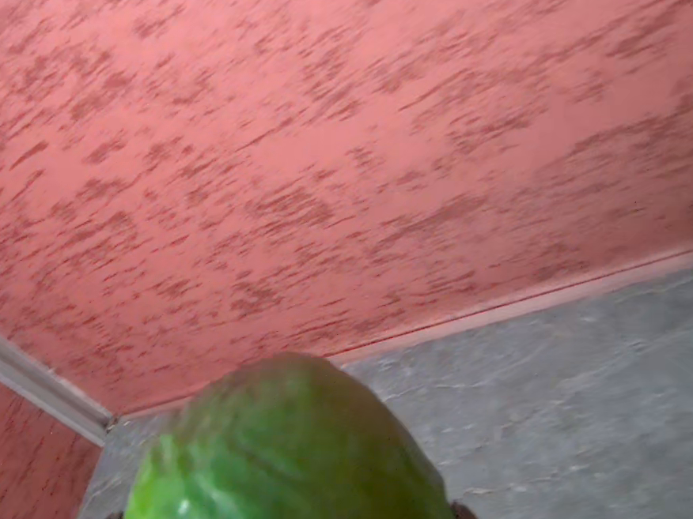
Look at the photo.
The spot at pixel (315, 314) vs the spot at pixel (658, 388): is the first one farther from the camera? Return JSON.
Answer: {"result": true}
Quick one: how much further out is the spot at pixel (44, 176) than the spot at pixel (160, 456), in inches? Round it. Return JSON.
Answer: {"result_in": 17}
Tell me how far into the scene the spot at pixel (210, 15) sits, measured from the camera. Use inches. Round it. Return JSON.
Answer: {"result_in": 15}
Estimate the camera's range to the spot at pixel (612, 494). Use inches. Round it. Return JSON.
Answer: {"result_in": 16}
